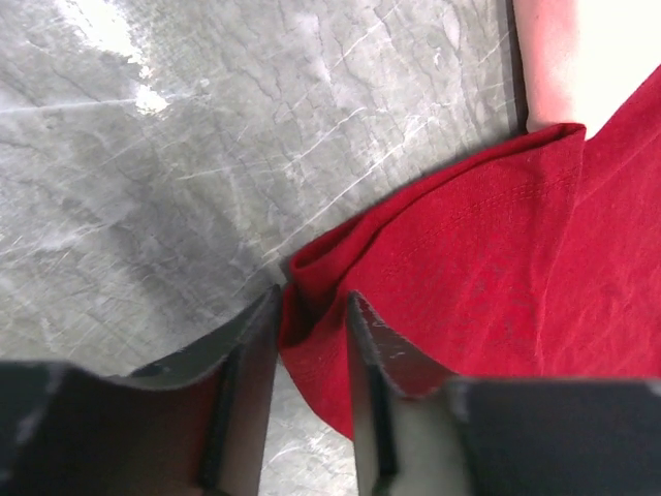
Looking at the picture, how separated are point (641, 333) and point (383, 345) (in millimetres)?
377

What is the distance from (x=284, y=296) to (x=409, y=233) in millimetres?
60

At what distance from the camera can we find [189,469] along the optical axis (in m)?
0.061

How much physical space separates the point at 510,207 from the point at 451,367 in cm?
9.1

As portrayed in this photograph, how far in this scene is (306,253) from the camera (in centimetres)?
15.6

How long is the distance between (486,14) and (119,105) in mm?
146

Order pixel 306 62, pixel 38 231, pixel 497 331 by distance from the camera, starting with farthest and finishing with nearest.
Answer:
pixel 497 331 > pixel 306 62 > pixel 38 231

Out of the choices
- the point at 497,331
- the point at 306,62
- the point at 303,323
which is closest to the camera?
the point at 306,62

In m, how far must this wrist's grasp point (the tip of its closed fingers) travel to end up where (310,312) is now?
0.015

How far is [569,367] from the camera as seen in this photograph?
0.299 m

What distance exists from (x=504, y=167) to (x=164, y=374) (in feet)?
0.536

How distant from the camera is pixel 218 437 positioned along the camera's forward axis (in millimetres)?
66

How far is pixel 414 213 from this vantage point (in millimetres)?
171

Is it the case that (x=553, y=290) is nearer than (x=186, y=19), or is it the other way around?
(x=186, y=19)

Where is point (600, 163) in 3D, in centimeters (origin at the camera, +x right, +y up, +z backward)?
(14.5, 4.6, -21.4)

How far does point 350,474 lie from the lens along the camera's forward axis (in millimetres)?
216

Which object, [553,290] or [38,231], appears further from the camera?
[553,290]

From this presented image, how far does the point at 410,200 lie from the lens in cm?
17.0

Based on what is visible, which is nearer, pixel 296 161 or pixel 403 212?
pixel 296 161

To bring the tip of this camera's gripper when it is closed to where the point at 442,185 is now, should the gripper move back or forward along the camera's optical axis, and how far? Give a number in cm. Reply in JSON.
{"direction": "forward", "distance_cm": 2.4}

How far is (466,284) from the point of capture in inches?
7.81

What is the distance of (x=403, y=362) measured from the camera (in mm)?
82

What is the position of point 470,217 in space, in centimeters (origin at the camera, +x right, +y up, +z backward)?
(6.5, 1.5, -18.5)

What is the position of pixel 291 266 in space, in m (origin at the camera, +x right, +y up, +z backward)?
(-0.014, -0.006, -0.152)

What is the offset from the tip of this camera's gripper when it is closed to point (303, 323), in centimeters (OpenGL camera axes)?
(-0.4, -1.2, -1.3)

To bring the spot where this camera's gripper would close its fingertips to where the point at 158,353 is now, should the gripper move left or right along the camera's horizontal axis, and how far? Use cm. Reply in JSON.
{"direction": "left", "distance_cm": 5.4}

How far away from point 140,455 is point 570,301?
0.289m
